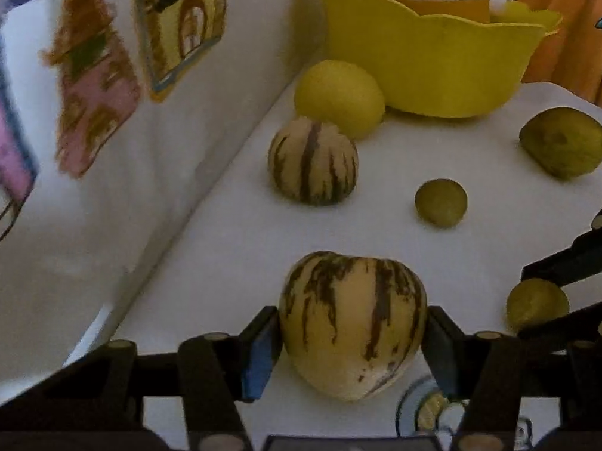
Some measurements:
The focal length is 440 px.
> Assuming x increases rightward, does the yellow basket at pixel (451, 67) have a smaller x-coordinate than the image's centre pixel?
no
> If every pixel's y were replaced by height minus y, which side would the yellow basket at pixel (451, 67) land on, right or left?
right
